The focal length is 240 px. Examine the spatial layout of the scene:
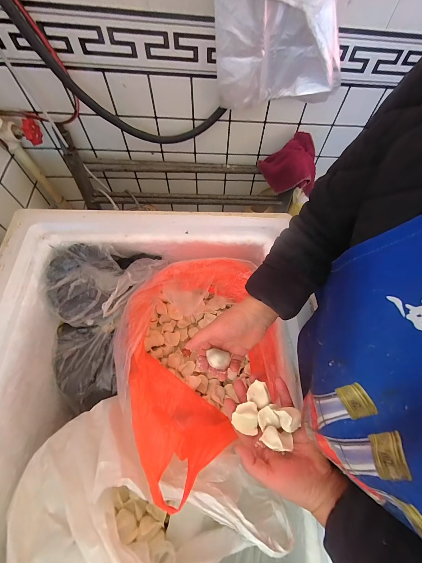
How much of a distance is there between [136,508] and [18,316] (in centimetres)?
40.3

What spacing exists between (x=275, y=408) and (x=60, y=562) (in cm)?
38.6

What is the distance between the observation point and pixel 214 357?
0.401 meters

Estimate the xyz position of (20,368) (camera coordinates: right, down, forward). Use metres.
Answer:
(-0.352, 0.163, 0.485)

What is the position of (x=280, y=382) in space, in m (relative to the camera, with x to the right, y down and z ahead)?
(0.109, 0.154, 0.360)

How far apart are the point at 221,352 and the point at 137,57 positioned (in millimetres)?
614

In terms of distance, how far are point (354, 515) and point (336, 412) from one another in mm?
149

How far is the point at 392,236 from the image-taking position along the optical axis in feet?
0.504

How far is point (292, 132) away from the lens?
2.123ft

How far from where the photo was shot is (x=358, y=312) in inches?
7.02

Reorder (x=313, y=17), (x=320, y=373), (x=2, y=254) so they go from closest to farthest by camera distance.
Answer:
(x=320, y=373)
(x=313, y=17)
(x=2, y=254)

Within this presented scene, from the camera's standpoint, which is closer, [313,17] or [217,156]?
[313,17]

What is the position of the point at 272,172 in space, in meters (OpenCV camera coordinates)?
(0.178, -0.305, 0.665)

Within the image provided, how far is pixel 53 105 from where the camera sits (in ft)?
1.950

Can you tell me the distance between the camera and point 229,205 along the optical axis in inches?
29.34

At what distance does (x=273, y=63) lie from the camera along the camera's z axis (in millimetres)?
498

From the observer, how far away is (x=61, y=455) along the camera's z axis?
0.457m

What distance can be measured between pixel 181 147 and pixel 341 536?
32.00 inches

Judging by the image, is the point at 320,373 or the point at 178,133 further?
the point at 178,133

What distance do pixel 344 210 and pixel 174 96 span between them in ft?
1.715

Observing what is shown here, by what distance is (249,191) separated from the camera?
830 millimetres

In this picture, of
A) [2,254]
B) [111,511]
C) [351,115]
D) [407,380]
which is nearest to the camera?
[407,380]

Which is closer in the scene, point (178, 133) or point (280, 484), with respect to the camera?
point (280, 484)
